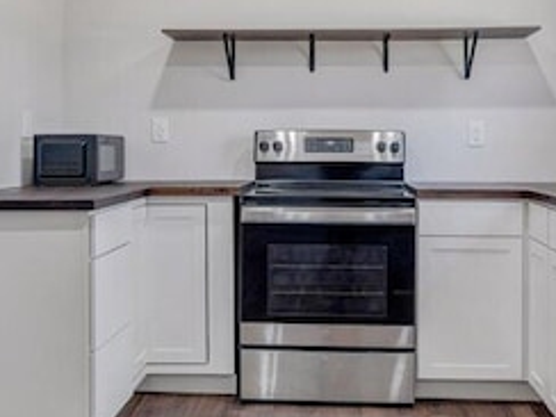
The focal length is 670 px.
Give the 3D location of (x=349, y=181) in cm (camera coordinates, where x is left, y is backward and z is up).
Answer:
(-35, -317, 14)

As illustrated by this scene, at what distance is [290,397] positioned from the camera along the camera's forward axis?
2.79 metres

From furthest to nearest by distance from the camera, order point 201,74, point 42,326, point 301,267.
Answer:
point 201,74, point 301,267, point 42,326

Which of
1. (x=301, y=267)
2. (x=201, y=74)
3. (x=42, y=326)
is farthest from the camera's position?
(x=201, y=74)

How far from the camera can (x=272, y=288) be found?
9.05 feet

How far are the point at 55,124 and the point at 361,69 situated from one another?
1.50 m

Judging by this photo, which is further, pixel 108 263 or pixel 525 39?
pixel 525 39

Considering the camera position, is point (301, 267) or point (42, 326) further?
point (301, 267)

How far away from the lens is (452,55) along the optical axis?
10.4 feet

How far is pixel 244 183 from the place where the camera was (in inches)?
121

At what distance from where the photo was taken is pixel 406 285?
270 cm

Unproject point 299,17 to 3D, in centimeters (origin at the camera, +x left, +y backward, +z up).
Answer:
(-11, -318, 94)

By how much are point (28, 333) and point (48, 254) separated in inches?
10.4

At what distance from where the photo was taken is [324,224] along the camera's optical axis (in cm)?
268

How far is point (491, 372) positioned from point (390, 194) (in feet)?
2.72

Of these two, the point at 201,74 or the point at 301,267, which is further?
the point at 201,74

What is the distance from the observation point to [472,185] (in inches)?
116

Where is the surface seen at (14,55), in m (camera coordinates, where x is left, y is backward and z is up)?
(1.10, -2.82, 0.65)

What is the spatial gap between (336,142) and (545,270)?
1113 millimetres

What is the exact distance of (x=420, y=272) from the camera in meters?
2.73

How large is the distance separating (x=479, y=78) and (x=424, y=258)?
1.02 metres

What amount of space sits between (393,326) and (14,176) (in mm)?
1701

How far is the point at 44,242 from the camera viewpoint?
2.23 m
